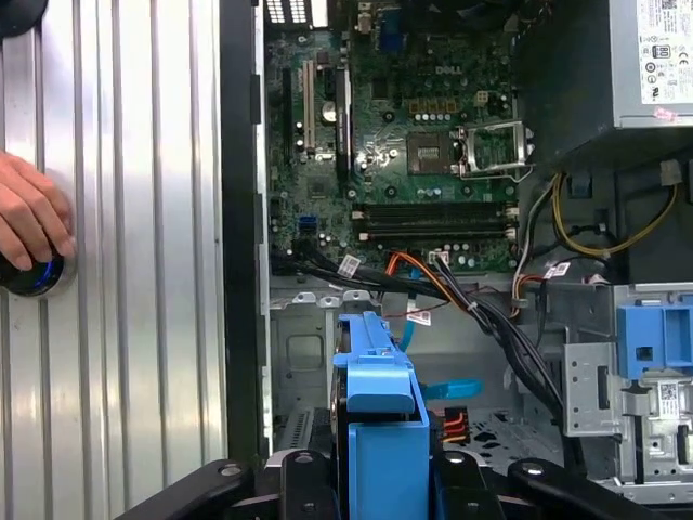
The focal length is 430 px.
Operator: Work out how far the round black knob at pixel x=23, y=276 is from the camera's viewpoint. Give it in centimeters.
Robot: I'd estimate 38.8 cm.
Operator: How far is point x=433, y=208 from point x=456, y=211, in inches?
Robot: Roughly 0.9 in in a straight line.
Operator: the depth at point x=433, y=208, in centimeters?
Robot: The depth is 41.5 cm.
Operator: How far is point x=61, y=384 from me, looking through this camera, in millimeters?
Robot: 432 mm, roughly.
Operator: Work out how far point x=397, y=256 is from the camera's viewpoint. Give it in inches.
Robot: It's about 15.4 in away.
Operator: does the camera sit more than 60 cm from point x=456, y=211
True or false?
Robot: False
